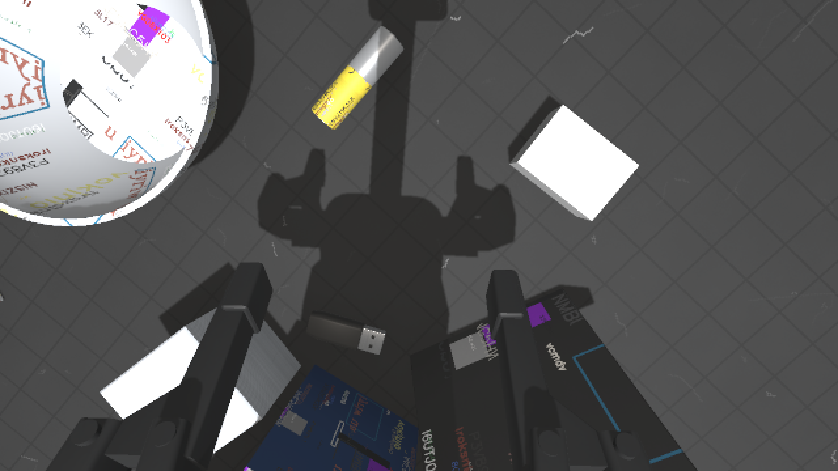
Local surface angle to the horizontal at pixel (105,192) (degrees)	60
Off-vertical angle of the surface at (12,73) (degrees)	32
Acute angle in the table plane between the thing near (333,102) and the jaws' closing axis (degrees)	49
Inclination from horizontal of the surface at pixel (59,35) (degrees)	55
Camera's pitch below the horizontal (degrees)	81
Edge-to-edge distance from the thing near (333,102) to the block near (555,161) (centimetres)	7.2
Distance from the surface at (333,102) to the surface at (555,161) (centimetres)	10.4
